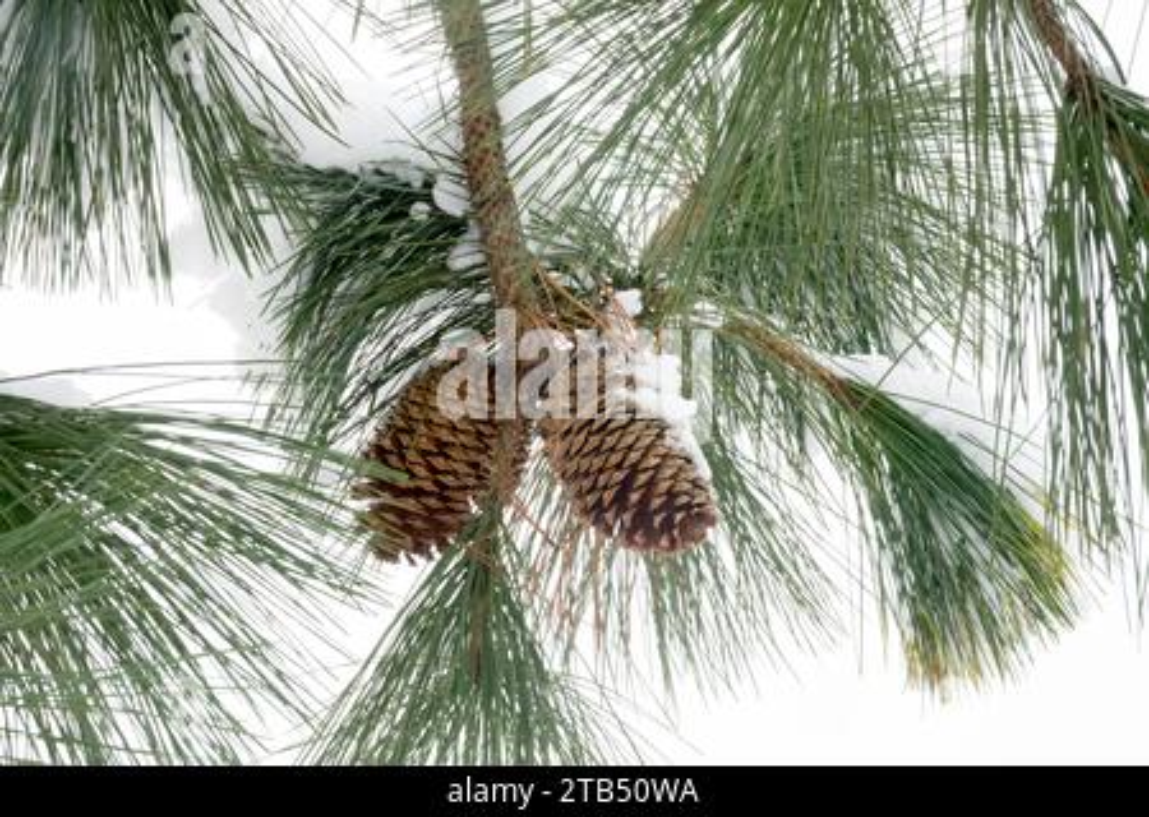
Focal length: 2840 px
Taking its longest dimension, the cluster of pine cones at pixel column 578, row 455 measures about 0.5 ft.
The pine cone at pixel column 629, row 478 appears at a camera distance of 4.1 ft.
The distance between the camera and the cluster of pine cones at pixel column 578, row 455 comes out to 4.2 ft.
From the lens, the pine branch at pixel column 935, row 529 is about 4.6 ft away.
